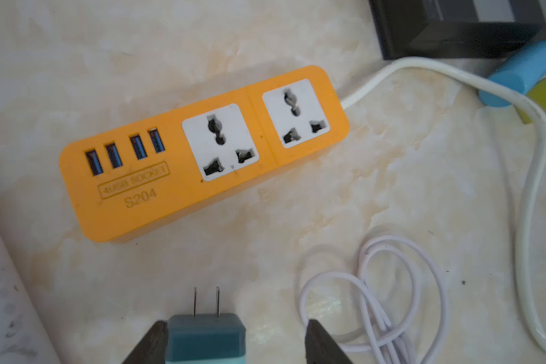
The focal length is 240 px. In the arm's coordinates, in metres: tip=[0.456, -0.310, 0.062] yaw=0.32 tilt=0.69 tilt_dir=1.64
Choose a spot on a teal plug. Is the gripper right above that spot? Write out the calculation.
Teal plug: at (205, 356)
Going straight down, the gripper lands at: (225, 312)
Gap right in the picture: about -0.012 m
Gap up in the picture: about -0.014 m
Picture right, in the arm's axes = (cos(yaw), sin(yaw)) = (cos(0.32), sin(0.32)) = (0.949, 0.315)
Picture up, in the arm's axes = (-sin(yaw), cos(yaw)) = (-0.315, 0.949)
Move = gap right * picture right + gap up * picture up = -0.012 * (0.949, 0.315) + (-0.014) * (-0.315, 0.949) = (-0.007, -0.017) m
Goal = tip + move = (0.456, -0.310) + (-0.007, -0.017) = (0.449, -0.327) m
Length of the move = sqrt((-0.007)^2 + (-0.017)^2) = 0.018 m
Lined up (within 0.02 m)? 0.018 < 0.02, so yes
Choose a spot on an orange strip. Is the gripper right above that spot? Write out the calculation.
Orange strip: at (196, 152)
Going straight down, the gripper lands at: (225, 312)
Gap right in the picture: about -0.018 m
Gap up in the picture: about 0.078 m
Picture right, in the arm's axes = (cos(yaw), sin(yaw)) = (cos(0.32), sin(0.32)) = (0.949, 0.315)
Picture up, in the arm's axes = (-sin(yaw), cos(yaw)) = (-0.315, 0.949)
Move = gap right * picture right + gap up * picture up = -0.018 * (0.949, 0.315) + 0.078 * (-0.315, 0.949) = (-0.042, 0.068) m
Goal = tip + move = (0.456, -0.310) + (-0.042, 0.068) = (0.414, -0.242) m
Length of the move = sqrt((-0.042)^2 + 0.068^2) = 0.080 m
Lined up (within 0.02 m)? 0.080 >= 0.02, so no
